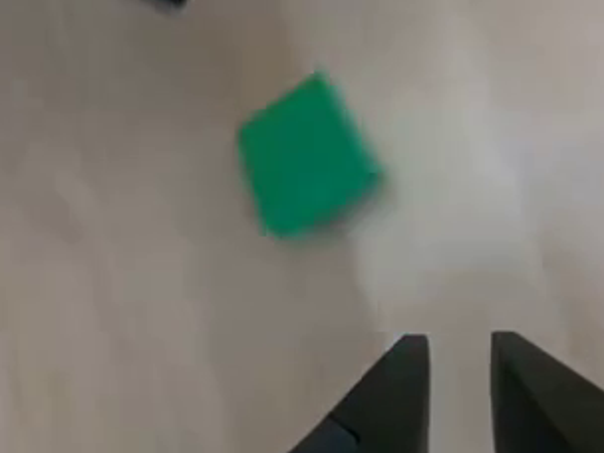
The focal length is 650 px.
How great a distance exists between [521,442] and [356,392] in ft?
0.073

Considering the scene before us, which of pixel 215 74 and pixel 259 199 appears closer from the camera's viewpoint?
pixel 259 199

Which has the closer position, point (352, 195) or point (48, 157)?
point (352, 195)

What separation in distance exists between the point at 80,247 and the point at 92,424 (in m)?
0.051

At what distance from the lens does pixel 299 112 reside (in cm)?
16.3

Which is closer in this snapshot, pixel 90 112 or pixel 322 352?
pixel 322 352

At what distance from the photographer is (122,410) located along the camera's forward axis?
0.628 ft

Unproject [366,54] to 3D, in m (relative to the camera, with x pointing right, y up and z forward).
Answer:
(0.018, 0.047, 0.177)

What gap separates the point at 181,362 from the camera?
18.7 cm

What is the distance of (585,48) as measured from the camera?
0.159m

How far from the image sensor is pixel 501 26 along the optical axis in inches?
6.55

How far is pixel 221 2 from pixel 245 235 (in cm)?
6.7

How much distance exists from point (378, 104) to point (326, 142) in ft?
0.080

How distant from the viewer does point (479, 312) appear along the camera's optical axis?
163 millimetres

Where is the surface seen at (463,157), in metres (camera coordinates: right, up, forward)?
(0.043, 0.018, 0.167)

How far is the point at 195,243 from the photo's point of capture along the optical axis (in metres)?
0.188

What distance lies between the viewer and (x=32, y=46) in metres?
0.209

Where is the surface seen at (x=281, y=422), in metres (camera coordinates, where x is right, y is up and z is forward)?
(-0.005, -0.054, 0.177)

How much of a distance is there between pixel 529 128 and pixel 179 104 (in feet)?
0.324

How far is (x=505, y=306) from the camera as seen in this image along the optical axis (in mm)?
161

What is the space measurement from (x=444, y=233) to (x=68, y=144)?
11.4 cm
